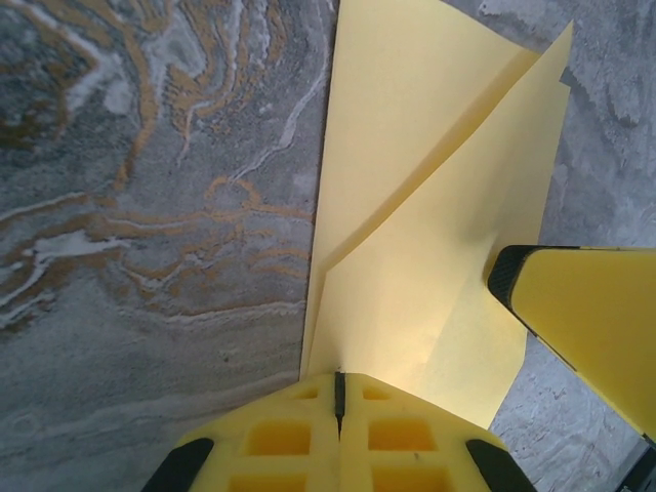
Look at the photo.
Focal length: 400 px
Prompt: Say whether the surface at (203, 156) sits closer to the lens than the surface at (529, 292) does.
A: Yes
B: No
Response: A

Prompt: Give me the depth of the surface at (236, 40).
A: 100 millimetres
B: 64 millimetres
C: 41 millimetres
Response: B

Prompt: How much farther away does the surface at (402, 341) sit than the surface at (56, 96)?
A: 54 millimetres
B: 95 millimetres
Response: A

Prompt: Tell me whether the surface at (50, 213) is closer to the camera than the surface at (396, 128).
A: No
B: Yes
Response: B

